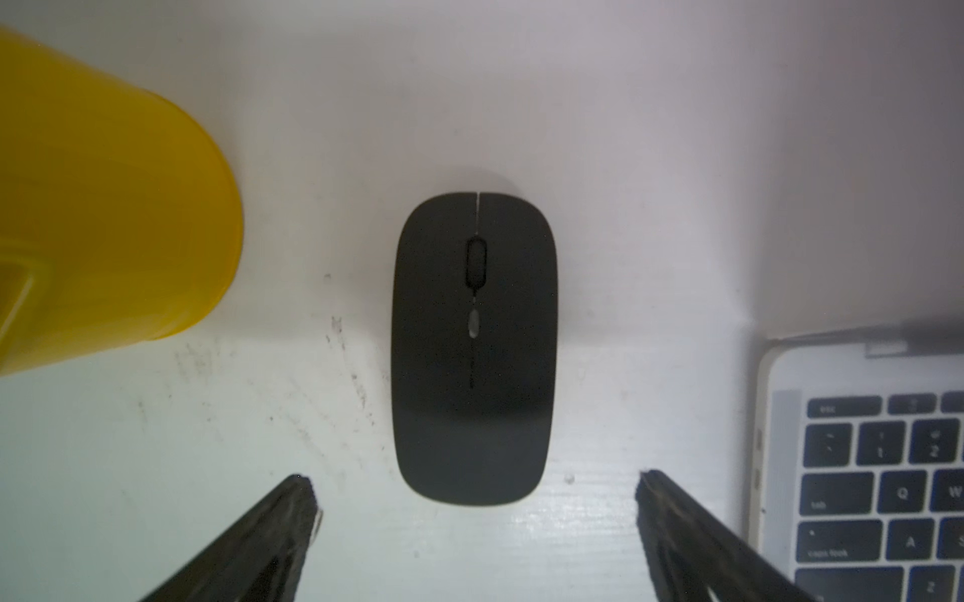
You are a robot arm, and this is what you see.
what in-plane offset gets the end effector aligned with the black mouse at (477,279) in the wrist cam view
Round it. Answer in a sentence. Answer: Lining up the fingers on the black mouse at (477,279) means moving them 0 cm left and 4 cm up.
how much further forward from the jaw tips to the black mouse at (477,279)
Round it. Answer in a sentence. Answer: The along-axis distance from the fingertips to the black mouse at (477,279) works out to 4 cm.
